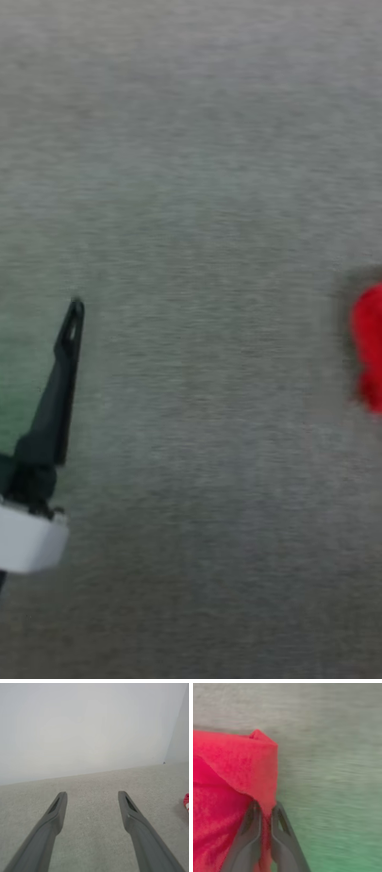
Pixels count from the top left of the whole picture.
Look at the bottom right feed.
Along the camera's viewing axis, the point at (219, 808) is 10.5 centimeters out.
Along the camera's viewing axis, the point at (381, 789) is 11.3 centimeters out.
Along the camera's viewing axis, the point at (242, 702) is 12.2 centimeters out.
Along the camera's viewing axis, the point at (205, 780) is 11.2 centimeters out.
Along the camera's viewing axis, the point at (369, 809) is 11.2 centimeters out.
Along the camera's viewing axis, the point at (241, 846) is 6.8 centimeters out.
